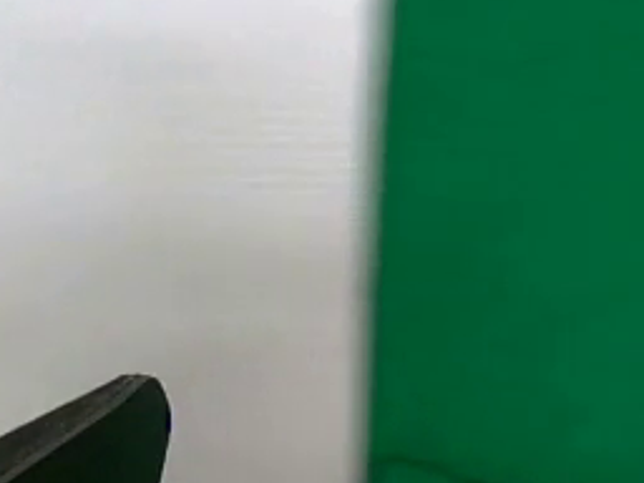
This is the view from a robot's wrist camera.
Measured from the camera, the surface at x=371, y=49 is 334 mm away.
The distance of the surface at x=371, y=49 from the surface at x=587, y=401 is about 154 mm.
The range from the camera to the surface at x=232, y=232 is 349 mm.
